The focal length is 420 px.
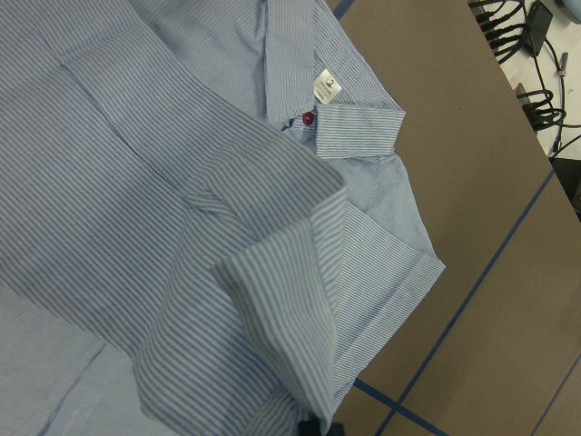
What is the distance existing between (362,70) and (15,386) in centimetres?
39.3

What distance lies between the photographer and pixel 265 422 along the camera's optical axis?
184mm

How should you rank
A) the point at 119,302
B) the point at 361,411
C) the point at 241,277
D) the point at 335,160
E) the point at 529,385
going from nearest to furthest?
the point at 241,277 < the point at 119,302 < the point at 335,160 < the point at 361,411 < the point at 529,385

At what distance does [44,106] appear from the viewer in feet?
0.913

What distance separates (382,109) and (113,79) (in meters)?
0.244

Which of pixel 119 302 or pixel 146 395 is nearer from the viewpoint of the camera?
pixel 146 395

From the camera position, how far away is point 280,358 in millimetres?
151

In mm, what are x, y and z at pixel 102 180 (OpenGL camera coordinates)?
(-135, 29, -301)

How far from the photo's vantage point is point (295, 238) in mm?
166

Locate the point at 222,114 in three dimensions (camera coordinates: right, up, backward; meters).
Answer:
(-0.052, 0.080, -0.320)

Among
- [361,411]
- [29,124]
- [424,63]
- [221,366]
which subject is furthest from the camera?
[361,411]

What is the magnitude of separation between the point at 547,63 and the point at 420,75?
16.14 inches

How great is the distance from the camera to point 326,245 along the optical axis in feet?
0.574

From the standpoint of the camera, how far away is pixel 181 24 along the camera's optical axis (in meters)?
0.313

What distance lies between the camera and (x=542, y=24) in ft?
2.143

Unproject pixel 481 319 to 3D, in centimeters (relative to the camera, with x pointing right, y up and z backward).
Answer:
(27.5, -14.2, -60.8)

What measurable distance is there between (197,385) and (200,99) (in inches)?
8.39

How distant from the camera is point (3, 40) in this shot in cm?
26.1

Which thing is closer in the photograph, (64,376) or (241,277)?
(241,277)

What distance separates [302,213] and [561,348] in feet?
2.465

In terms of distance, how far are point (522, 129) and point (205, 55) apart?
431 mm

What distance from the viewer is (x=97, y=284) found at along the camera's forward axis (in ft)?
1.012
